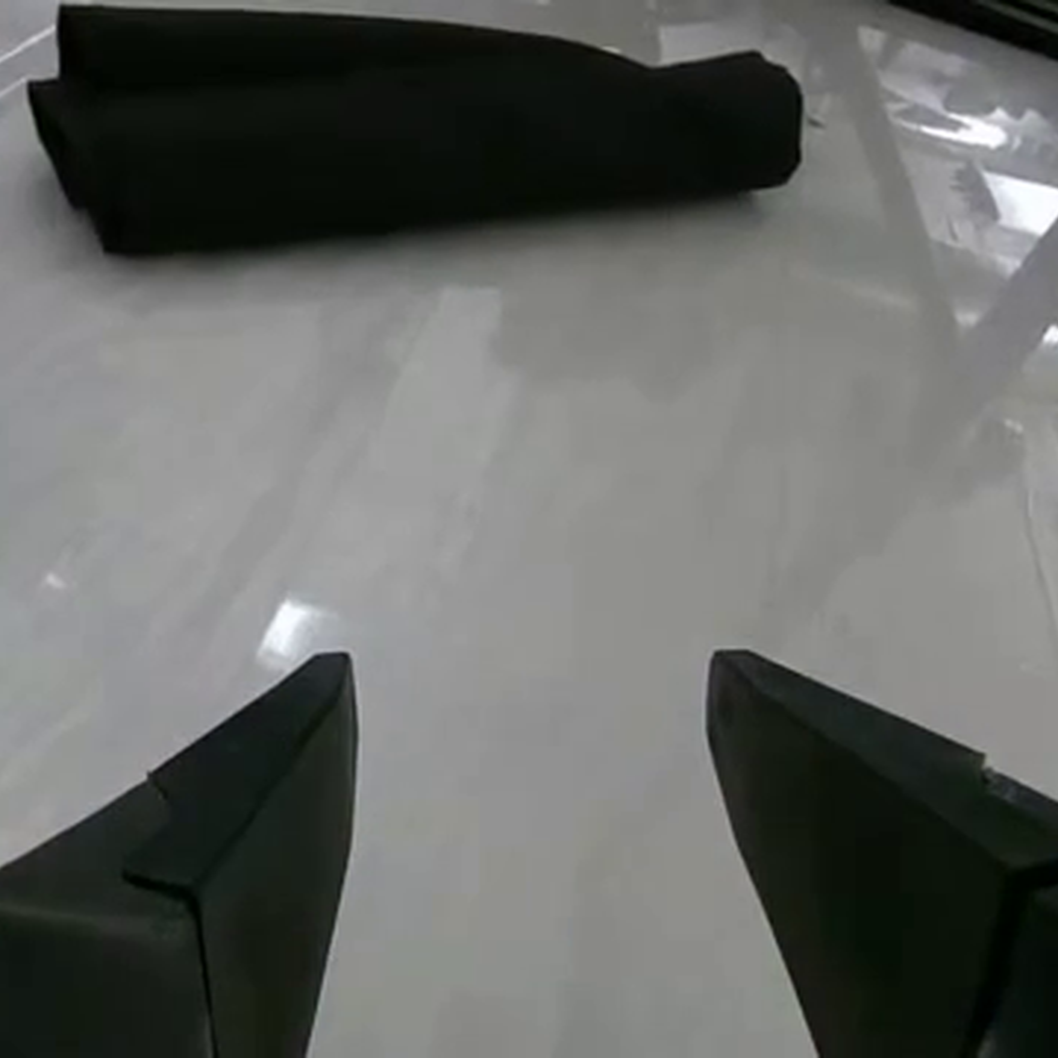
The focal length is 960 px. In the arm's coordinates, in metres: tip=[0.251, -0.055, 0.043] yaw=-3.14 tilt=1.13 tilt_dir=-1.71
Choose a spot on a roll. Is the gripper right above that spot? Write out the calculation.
Roll: at (418, 127)
Going straight down, the gripper lands at: (409, 888)
Gap right in the picture ≈ -0.010 m
Gap up in the picture ≈ 0.211 m
Picture right, in the arm's axes = (cos(yaw), sin(yaw)) = (cos(-3.14), sin(-3.14)) = (-1.000, -0.002)
Picture up, in the arm's axes = (-sin(yaw), cos(yaw)) = (0.002, -1.000)
Move = gap right × picture right + gap up × picture up = -0.010 × (-1.000, -0.002) + 0.211 × (0.002, -1.000) = (0.010, -0.211) m
Target = tip + move = (0.251, -0.055) + (0.010, -0.211) = (0.261, -0.266) m
Length of the move = √(0.010² + (-0.211)²) = 0.211 m
Lined up (within 0.02 m)? 0.211 ≥ 0.02, so no
